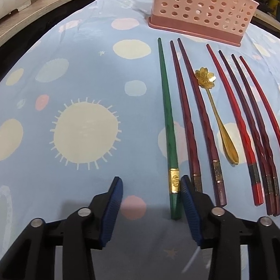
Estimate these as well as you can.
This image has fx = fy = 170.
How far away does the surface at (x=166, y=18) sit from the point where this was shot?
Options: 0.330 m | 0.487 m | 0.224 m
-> 0.224 m
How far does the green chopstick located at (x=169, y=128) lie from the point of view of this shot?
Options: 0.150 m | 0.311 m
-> 0.150 m
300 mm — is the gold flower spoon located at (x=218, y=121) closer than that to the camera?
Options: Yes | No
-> Yes
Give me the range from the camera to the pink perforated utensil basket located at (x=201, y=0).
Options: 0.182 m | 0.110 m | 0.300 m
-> 0.182 m
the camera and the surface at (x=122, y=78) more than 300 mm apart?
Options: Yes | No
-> No
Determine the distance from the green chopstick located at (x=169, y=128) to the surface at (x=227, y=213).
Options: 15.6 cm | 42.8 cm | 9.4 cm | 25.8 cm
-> 9.4 cm
